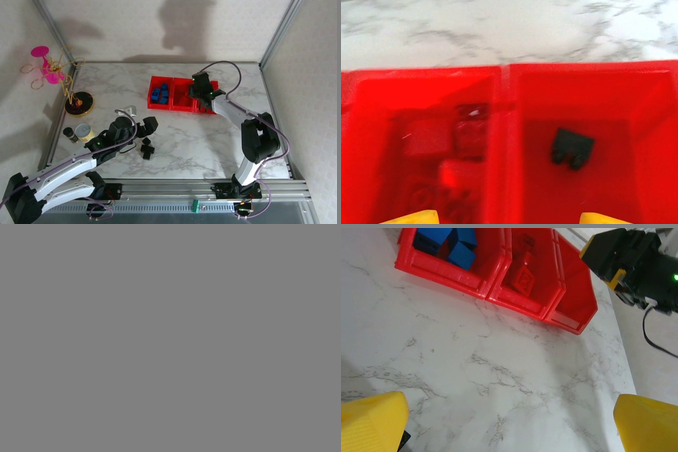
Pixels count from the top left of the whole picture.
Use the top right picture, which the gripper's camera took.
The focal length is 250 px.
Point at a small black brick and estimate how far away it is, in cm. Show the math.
Location: (571, 148)
Edge pixels: (552, 143), (589, 156)
Span in the image = √((589 - 552)² + (156 - 143)²) = 39 px
Real span ≈ 3.1 cm
Depth = focal length × real span / span in the image = 250 × 3.1 / 39 = 19.9 cm
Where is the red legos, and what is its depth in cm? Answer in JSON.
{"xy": [471, 138], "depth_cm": 20.8}
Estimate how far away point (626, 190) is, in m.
0.212
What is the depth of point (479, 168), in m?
0.190
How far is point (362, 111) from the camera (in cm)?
18.9
